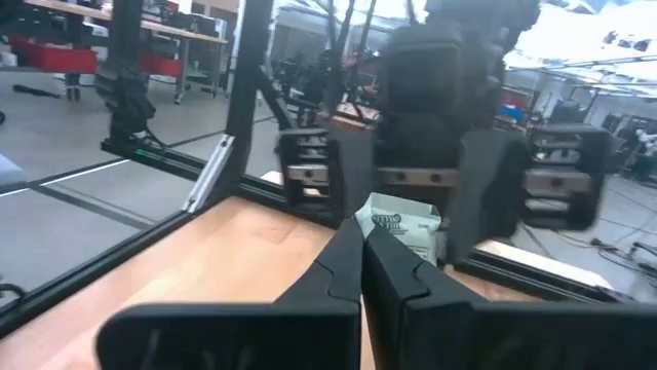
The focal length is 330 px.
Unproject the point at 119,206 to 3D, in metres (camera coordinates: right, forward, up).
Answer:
(-1.219, 1.934, -0.133)

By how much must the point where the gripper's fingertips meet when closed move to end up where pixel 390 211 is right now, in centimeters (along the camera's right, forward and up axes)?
(1.1, 0.4, 0.9)

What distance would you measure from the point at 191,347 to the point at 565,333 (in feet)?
0.129

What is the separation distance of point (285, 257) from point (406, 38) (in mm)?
354

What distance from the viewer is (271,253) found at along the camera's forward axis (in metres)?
0.478

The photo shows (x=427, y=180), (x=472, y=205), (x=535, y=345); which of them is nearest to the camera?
(x=535, y=345)

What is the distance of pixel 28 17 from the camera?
2.940m

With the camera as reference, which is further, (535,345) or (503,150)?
(503,150)

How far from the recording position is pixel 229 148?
58.3cm

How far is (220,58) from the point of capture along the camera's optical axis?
15.629 feet

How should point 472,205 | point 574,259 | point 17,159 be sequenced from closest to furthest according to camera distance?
point 472,205
point 17,159
point 574,259

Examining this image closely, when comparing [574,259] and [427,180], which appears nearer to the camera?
[427,180]

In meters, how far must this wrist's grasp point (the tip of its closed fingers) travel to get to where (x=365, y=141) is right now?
0.096

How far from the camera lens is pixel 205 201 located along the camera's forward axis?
0.555 meters

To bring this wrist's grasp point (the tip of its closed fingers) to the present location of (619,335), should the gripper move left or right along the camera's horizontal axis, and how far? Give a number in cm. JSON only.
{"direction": "right", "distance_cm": 2.0}

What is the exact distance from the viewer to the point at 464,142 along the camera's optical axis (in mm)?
173

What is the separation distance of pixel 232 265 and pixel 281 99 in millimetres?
289

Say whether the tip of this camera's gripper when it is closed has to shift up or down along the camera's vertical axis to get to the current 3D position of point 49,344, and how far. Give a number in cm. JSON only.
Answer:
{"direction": "down", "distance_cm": 11.4}

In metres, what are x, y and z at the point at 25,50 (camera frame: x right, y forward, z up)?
(-2.625, 2.866, 1.144)

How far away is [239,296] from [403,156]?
269mm

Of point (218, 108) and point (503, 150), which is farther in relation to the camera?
point (218, 108)

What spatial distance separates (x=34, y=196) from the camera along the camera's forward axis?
1.823 metres

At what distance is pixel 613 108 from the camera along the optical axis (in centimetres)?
428.8

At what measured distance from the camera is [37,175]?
2013mm

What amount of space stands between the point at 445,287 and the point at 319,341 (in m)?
0.038

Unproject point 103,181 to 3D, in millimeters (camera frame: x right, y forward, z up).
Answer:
(-1468, 2158, 12)

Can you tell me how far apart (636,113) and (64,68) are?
6.548m
